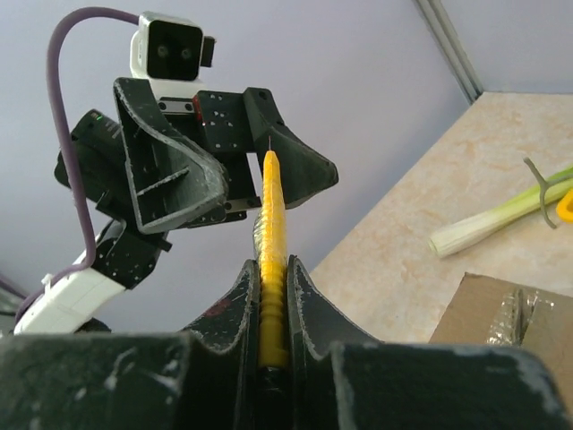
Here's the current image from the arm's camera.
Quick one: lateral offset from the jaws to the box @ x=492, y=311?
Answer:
right 0.235m
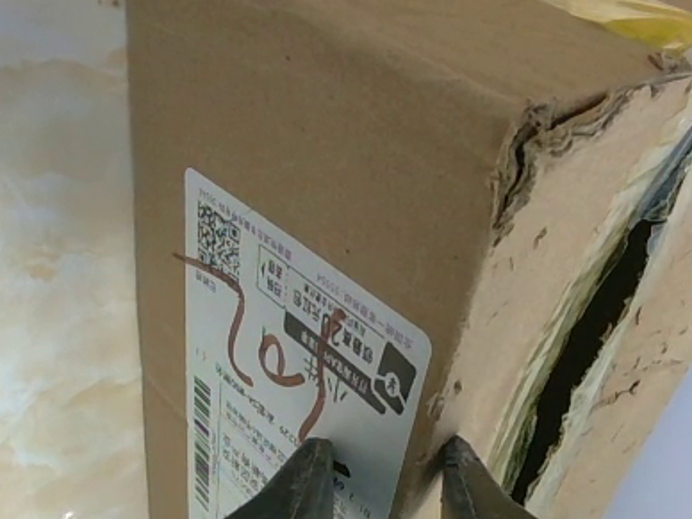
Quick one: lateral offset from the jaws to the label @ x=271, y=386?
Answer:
left 0.026m
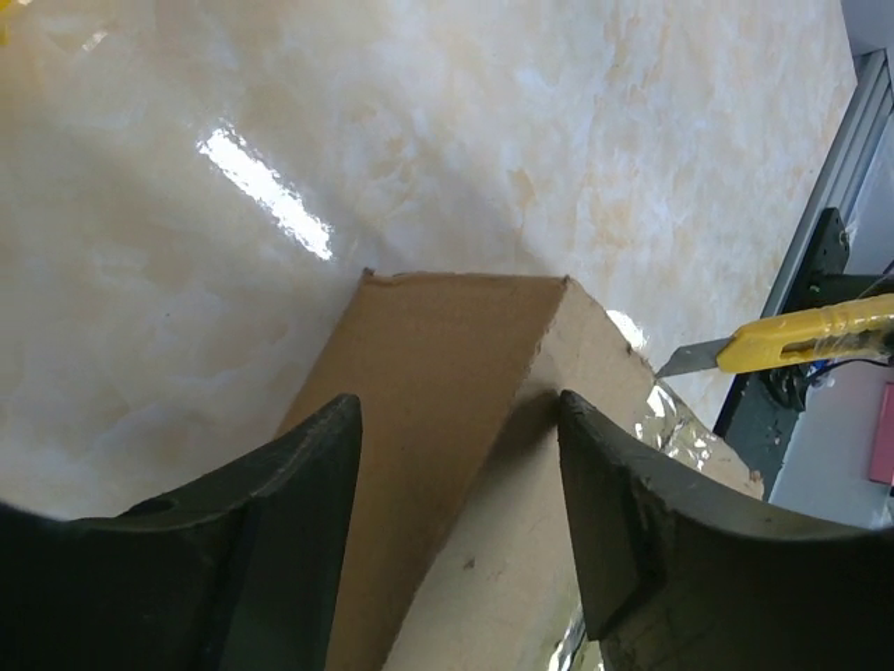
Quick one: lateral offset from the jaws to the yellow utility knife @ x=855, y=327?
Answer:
right 0.114m
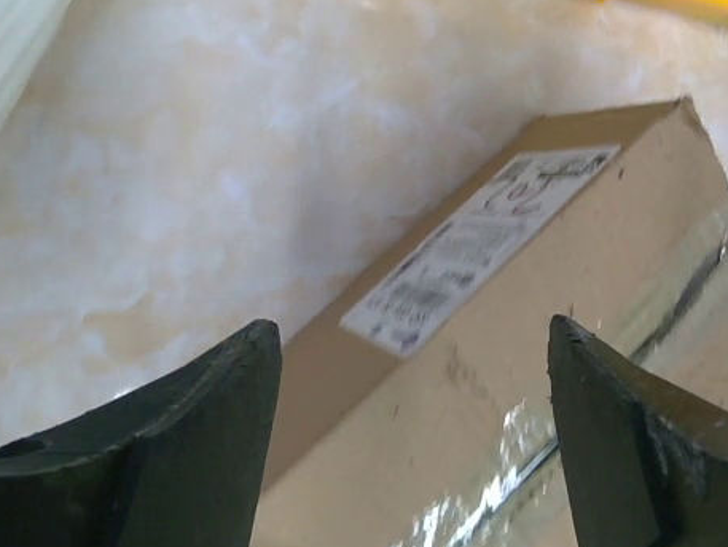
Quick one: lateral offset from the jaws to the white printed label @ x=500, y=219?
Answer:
right 0.039m
